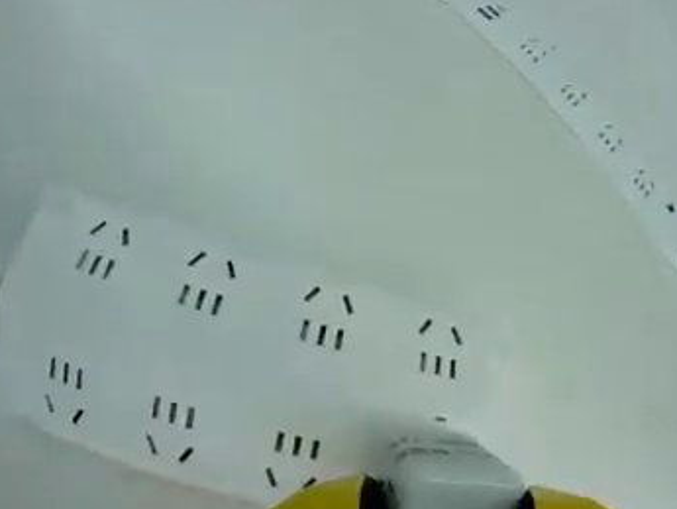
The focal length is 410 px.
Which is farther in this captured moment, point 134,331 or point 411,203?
point 411,203

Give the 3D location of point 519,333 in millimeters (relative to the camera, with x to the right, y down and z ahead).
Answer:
(103, 45, 221)

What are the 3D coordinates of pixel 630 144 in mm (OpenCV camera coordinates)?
(233, -101, 277)

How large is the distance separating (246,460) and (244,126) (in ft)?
0.56

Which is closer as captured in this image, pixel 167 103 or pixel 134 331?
pixel 134 331

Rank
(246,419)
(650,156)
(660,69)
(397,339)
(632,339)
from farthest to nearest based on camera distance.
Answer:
(660,69) → (650,156) → (632,339) → (397,339) → (246,419)

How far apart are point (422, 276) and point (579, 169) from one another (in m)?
0.15

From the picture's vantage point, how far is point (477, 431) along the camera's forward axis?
0.20 meters

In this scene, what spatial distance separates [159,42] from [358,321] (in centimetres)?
21.9

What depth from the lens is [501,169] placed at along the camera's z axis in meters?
0.24

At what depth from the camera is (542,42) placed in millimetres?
285

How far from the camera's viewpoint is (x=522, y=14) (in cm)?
28.9

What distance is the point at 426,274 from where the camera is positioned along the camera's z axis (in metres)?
0.22

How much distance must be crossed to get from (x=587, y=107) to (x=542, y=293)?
0.552 ft

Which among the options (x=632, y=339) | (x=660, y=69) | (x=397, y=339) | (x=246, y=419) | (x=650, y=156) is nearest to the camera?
(x=246, y=419)

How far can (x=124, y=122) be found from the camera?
0.21 metres

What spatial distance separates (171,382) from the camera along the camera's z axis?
0.602ft

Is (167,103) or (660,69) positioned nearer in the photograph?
(167,103)

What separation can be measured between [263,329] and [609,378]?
21.9 centimetres

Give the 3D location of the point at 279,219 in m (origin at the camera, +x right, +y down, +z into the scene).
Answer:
(-0.031, -0.018, 0.215)

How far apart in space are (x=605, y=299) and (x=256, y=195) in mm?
229

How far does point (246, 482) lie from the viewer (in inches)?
6.98

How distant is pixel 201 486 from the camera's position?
0.573 feet
